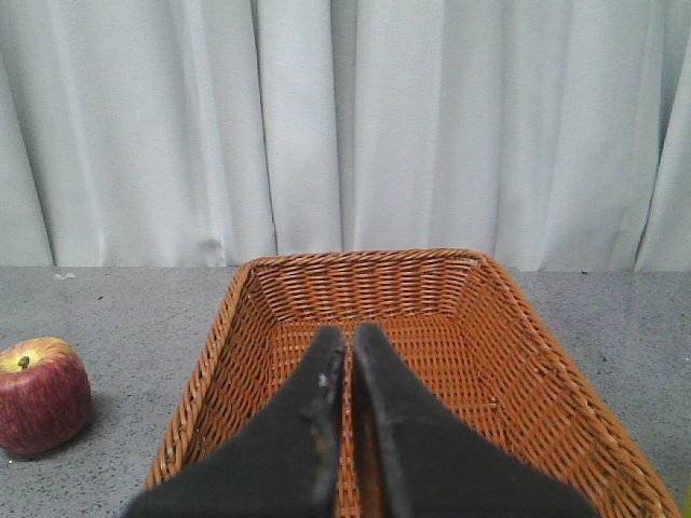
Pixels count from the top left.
camera-to-spot at pixel (x=565, y=33) distance ... 21.4 inches.
the spot at pixel (x=252, y=322)/the spot at pixel (x=135, y=427) farther from lens ... The spot at pixel (x=252, y=322).
depth to the spot at pixel (x=634, y=86) ... 21.6 inches.
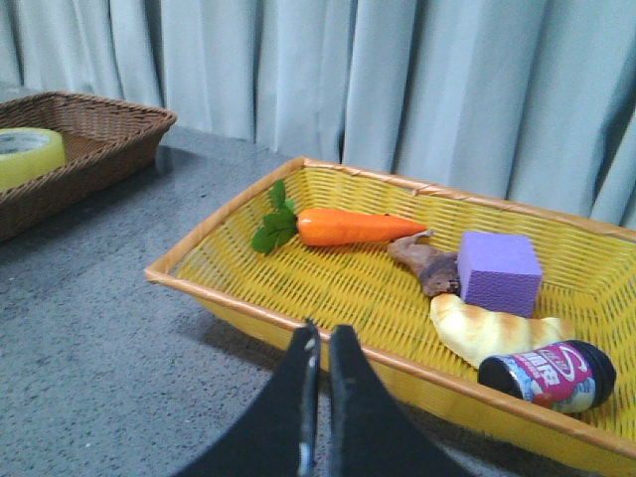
camera-to-spot at pixel (x=425, y=174) distance ... 28.0 inches.
the spot at pixel (x=369, y=62)/the spot at pixel (x=145, y=69) farther from lens ... The spot at pixel (x=145, y=69).
depth to the spot at pixel (x=331, y=279) ... 18.9 inches.
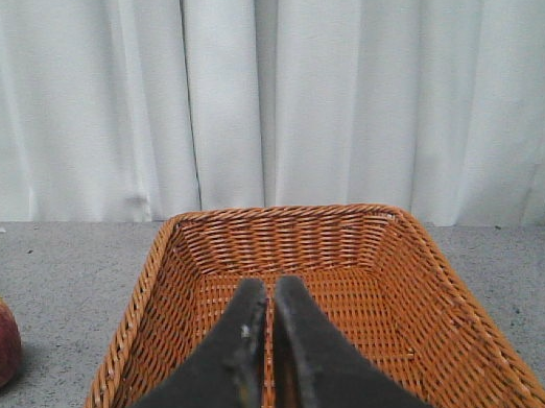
camera-to-spot at pixel (x=392, y=177) distance ... 24.8 inches.
the spot at pixel (x=224, y=111)/the spot at pixel (x=72, y=375) farther from lens ... The spot at pixel (x=224, y=111).
depth to the spot at pixel (x=484, y=222) ... 25.2 inches.
